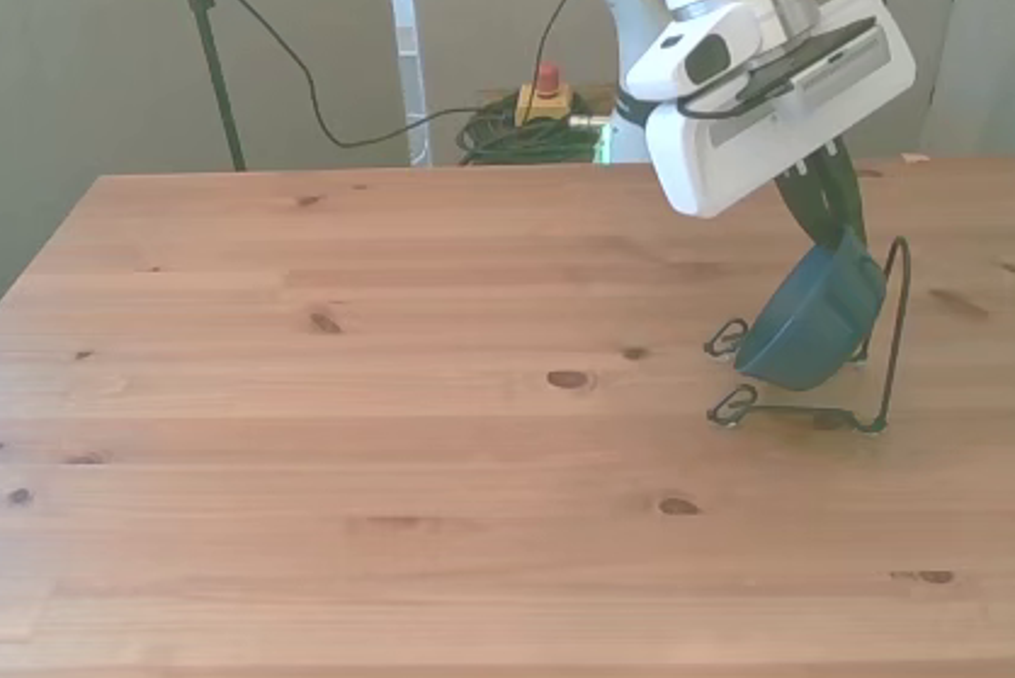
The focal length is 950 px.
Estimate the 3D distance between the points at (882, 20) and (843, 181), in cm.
11.0
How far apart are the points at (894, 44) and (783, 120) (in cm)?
10.2
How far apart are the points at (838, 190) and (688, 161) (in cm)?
12.6
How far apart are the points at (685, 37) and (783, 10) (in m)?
0.061
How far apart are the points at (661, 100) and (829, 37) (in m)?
0.129
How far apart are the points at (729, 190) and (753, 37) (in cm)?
9.6
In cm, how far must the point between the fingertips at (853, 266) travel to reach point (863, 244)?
2.0
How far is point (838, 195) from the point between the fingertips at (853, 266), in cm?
5.7
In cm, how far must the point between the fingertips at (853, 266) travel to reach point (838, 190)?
6.0
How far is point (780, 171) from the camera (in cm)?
63.4
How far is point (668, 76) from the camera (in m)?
0.579
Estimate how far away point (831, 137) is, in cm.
64.2
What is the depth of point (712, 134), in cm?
60.4
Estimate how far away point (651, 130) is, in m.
0.613
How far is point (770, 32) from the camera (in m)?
0.582
